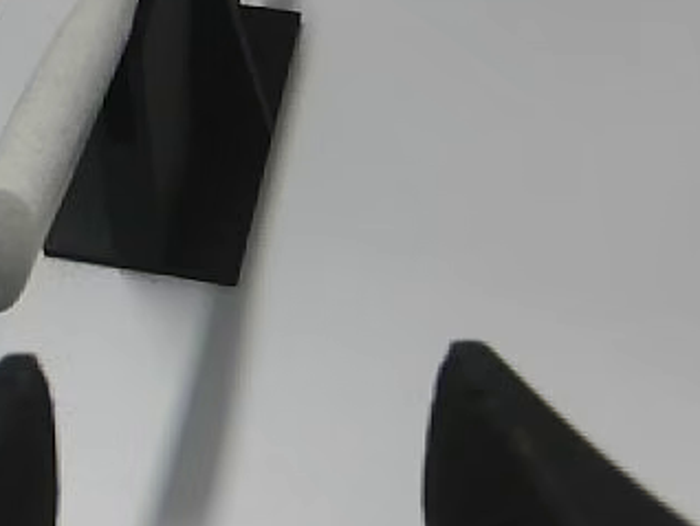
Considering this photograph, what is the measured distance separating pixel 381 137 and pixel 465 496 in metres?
0.366

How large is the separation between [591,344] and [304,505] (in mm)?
125

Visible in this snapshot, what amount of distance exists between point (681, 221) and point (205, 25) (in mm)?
206

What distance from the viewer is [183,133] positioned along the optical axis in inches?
16.07

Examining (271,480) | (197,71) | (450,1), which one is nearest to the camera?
(271,480)

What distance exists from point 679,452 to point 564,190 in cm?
11.8

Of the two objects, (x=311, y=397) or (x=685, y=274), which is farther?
(x=685, y=274)

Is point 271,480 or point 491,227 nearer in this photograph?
point 271,480

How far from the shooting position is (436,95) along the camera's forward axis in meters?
0.482

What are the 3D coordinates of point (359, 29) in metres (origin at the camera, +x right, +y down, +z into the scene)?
(0.005, -0.109, 0.504)

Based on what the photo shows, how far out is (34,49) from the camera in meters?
0.484

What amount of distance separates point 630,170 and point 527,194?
4.7 cm

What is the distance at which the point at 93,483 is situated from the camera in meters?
0.365

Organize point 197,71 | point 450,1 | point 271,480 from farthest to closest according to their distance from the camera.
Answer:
point 450,1 > point 197,71 > point 271,480

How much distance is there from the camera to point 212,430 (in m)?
0.380

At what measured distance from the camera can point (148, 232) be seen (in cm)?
39.8

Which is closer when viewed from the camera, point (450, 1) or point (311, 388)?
point (311, 388)

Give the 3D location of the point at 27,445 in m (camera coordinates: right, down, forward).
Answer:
(-0.030, 0.017, 0.101)

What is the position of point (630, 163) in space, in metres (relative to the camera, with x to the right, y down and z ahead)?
(0.117, -0.042, 0.465)

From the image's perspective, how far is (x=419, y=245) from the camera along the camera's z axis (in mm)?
433

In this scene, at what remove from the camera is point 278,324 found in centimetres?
40.7

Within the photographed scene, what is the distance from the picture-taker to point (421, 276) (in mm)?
425

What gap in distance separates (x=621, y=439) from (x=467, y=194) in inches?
4.58
